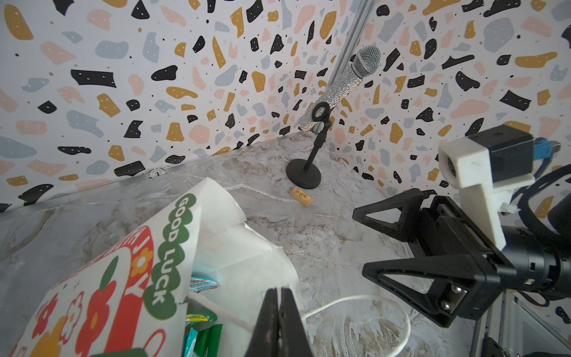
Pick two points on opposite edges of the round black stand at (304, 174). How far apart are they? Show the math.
True span ≈ 11.1 cm
Edge pixels: (287, 165), (319, 182)
Apparent span = √((319 - 287)² + (182 - 165)²) = 36 px
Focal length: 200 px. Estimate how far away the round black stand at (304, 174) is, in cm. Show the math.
Distance = focal length × true span / apparent span = 200 × 11.1 / 36 = 61.7 cm
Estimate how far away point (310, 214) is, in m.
0.538
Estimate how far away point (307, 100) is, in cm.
73.8
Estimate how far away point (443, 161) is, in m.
0.174
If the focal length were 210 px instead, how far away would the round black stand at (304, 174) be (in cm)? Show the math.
Distance = focal length × true span / apparent span = 210 × 11.1 / 36 = 64.8 cm
